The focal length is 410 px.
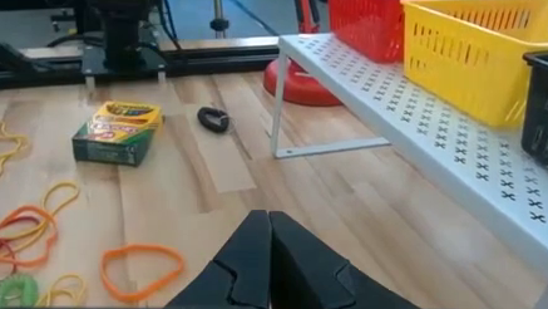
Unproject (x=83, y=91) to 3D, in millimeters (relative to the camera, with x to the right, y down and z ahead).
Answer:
(-284, -95, 581)

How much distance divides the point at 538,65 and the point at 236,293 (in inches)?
8.50

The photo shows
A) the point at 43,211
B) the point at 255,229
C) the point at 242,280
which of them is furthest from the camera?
the point at 43,211

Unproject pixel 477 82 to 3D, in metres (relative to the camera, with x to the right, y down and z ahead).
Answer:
(0.126, -0.045, 0.265)

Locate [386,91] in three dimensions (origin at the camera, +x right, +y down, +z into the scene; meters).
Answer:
(0.082, -0.047, 0.308)

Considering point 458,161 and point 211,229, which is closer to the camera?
point 458,161

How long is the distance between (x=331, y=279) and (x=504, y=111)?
23.3 cm

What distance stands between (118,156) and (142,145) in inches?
1.13

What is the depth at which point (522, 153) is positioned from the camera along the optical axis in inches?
9.59

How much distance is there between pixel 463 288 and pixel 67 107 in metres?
0.50

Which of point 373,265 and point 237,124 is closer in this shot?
point 373,265

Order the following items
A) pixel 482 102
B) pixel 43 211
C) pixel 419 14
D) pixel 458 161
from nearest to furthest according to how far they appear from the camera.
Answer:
pixel 458 161
pixel 482 102
pixel 419 14
pixel 43 211

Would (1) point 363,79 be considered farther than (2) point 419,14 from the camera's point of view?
Yes

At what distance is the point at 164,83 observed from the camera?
0.63m

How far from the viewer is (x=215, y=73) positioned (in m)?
0.68

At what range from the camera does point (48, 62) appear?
60.4 centimetres

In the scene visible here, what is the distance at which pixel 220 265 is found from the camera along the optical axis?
0.07m

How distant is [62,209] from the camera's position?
14.26 inches

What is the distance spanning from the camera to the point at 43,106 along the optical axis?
52.8 cm

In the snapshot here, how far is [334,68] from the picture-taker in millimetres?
339

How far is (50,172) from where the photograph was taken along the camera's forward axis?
406 millimetres

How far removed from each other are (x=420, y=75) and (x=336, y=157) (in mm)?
185

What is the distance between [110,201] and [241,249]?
335 millimetres
